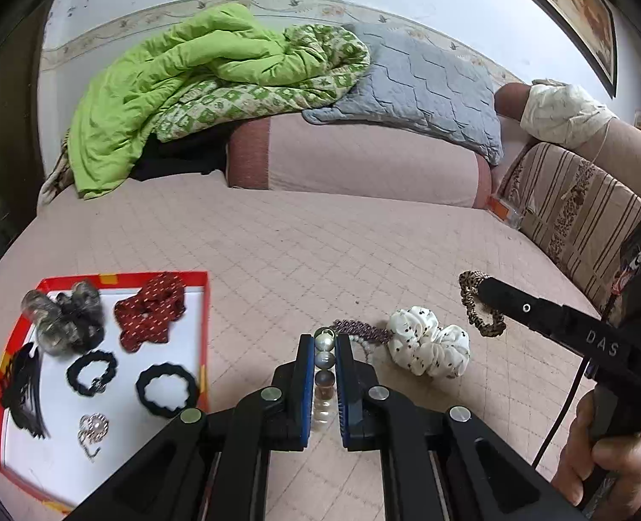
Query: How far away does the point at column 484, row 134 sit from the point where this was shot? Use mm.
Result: 651 mm
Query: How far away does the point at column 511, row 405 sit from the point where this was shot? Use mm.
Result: 203 mm
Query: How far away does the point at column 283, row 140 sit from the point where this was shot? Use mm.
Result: 562 mm
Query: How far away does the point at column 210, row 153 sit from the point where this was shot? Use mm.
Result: 582 mm
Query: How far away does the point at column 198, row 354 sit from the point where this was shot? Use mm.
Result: 217 mm
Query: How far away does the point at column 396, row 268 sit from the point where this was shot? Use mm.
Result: 393 mm
